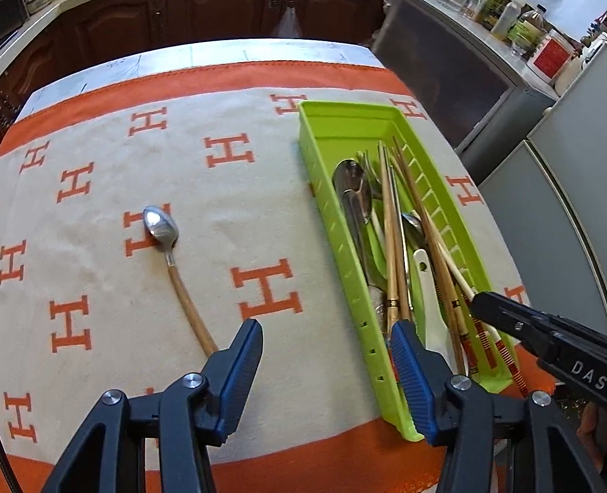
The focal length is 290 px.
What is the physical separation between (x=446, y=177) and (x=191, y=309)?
0.310m

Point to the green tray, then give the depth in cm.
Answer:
[348, 123], 29.0 cm

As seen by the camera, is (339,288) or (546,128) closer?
(339,288)

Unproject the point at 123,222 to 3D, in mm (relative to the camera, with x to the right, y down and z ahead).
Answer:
(-161, -22, 220)

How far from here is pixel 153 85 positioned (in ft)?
1.007

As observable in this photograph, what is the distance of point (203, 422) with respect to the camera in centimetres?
6.4

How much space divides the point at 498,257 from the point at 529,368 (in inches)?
5.29

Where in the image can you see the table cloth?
(90, 217)

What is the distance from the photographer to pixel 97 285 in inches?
7.54

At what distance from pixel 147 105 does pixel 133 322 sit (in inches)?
10.27

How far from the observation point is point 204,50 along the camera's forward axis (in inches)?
14.57

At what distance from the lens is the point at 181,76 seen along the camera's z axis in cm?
32.3

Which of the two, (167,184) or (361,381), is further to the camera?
(167,184)

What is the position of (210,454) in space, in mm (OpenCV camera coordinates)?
(-68, 145, 154)

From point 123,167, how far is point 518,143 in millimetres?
786

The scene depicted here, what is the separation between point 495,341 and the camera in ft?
0.623

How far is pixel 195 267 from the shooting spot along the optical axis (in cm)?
21.5

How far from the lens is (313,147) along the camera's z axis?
234 millimetres

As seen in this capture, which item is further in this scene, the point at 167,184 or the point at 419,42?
the point at 419,42
